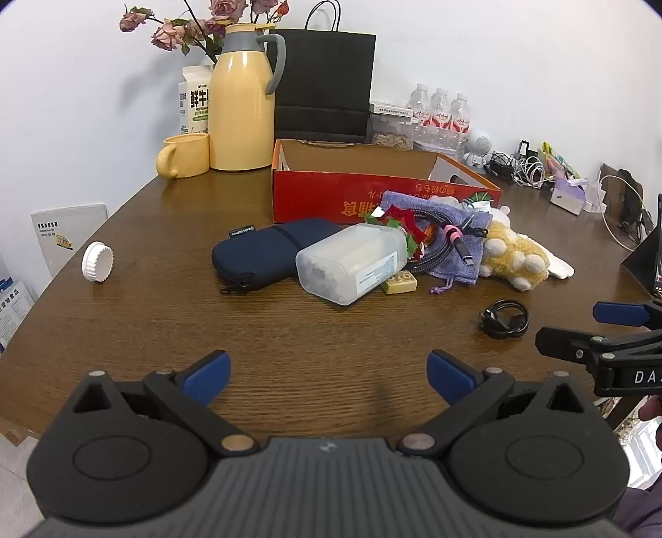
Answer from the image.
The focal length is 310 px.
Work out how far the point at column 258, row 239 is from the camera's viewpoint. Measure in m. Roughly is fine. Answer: 0.29
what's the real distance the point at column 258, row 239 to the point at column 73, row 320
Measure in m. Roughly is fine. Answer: 0.20
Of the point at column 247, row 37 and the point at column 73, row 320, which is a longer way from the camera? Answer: point at column 247, row 37
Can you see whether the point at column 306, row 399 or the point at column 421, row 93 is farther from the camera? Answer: point at column 421, row 93
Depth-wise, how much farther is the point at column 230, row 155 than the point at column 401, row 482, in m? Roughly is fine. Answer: 0.51
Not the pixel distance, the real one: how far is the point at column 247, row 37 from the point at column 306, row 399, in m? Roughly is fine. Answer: 0.61
